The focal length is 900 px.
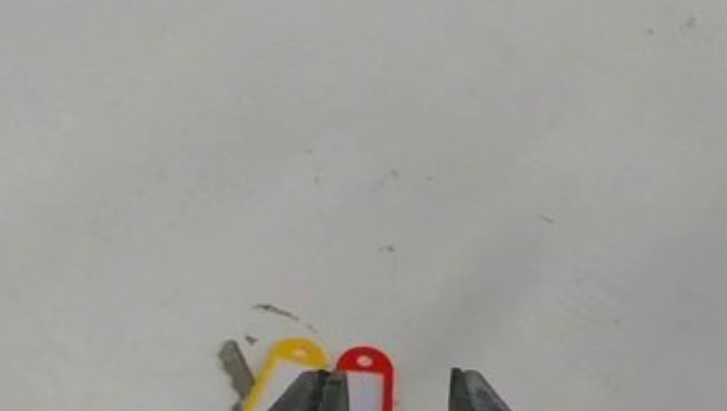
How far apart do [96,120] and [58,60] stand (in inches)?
1.71

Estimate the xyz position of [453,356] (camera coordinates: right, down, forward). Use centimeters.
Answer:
(3.5, 5.9, 34.3)

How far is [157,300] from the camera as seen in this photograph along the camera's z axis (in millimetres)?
351

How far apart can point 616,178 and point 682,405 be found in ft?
0.378

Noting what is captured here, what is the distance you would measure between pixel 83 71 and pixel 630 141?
258 millimetres

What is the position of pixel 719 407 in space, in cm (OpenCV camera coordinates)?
(13.9, 7.9, 33.7)

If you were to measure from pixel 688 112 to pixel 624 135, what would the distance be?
1.61 inches

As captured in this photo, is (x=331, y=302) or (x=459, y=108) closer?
(x=331, y=302)

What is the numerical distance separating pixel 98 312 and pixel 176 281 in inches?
1.26

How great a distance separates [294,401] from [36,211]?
280mm

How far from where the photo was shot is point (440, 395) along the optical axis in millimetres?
332

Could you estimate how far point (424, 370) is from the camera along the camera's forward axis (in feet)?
1.109

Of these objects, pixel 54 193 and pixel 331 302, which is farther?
pixel 54 193

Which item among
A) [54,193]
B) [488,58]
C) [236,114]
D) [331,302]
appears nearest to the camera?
[331,302]

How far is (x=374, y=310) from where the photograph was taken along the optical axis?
0.354 meters

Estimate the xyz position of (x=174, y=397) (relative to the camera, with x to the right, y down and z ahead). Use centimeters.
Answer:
(-6.8, 7.0, 32.5)

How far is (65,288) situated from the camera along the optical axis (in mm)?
352

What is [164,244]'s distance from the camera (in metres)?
0.368

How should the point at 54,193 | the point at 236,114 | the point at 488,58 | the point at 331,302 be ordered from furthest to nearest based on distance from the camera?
the point at 488,58, the point at 236,114, the point at 54,193, the point at 331,302

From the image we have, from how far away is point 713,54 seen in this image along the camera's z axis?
46.9 centimetres

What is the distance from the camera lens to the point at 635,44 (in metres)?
0.469

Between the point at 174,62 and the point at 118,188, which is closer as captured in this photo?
the point at 118,188

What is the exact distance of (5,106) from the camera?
0.410 metres
